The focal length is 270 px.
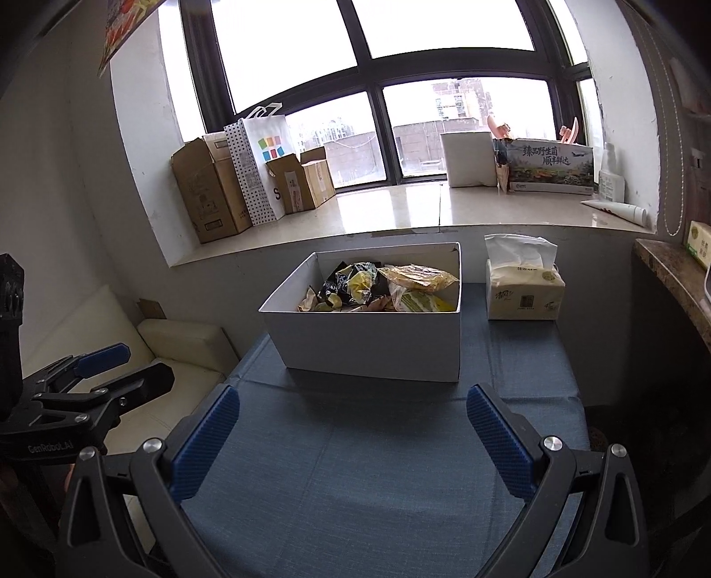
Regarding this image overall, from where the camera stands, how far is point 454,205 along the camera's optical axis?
1.961 feet

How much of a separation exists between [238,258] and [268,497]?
613mm

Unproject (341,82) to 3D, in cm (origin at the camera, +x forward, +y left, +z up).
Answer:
(78.4, 3.5, 86.4)

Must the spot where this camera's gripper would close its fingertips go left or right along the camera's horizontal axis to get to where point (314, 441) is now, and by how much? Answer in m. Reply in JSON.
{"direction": "left", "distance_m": 0.048}

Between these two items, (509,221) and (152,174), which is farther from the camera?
(152,174)

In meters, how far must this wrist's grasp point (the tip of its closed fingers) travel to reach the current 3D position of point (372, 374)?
0.271

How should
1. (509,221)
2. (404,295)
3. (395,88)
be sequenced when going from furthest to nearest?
(395,88)
(509,221)
(404,295)

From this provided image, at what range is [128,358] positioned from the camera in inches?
7.23

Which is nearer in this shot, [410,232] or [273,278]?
[410,232]

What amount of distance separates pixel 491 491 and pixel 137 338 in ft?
4.792

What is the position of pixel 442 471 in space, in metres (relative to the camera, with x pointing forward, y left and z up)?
(0.252, -0.102, -0.180)

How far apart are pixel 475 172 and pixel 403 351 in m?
0.676

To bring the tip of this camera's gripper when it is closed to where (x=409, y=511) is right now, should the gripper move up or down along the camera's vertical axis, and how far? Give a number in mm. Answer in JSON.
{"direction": "down", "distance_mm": 175}

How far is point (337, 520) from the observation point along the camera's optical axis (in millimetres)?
229

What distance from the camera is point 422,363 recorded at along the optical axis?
1.139 feet

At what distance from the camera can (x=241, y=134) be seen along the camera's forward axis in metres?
0.728

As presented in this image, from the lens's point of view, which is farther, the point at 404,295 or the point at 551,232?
the point at 551,232

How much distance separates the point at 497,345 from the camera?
0.383 meters

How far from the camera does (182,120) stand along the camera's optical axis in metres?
0.800

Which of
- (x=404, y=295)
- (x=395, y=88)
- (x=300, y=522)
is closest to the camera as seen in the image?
(x=300, y=522)

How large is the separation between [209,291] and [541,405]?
3.047 feet

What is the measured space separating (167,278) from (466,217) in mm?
1023

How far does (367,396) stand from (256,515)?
0.225 m

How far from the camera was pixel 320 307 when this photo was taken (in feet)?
1.635

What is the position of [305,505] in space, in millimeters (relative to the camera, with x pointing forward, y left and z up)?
(250, 51, -225)

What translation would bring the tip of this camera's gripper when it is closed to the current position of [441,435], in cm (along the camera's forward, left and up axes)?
(16.2, -10.9, -11.7)

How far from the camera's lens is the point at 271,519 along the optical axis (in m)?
0.237
